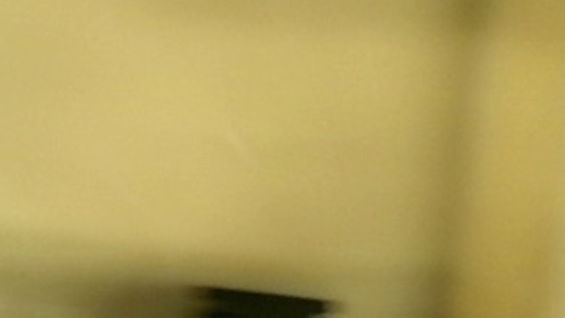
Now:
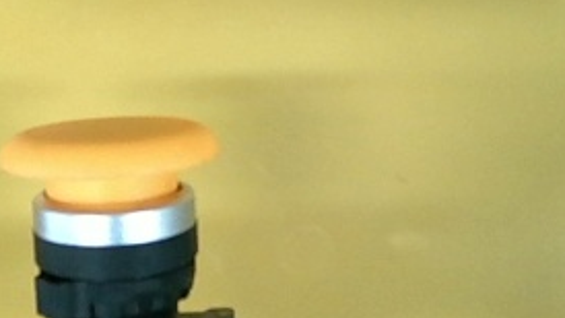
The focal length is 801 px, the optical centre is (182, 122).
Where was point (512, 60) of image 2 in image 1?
out of view
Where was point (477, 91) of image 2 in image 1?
out of view
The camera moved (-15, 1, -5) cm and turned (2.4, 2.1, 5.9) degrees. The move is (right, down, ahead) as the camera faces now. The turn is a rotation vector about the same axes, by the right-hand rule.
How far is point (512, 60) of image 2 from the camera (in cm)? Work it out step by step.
In image 1: out of view, so can't triangulate
Depth ≈ 21.5 cm
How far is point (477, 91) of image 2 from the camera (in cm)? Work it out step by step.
In image 1: out of view, so can't triangulate
Depth ≈ 21.8 cm
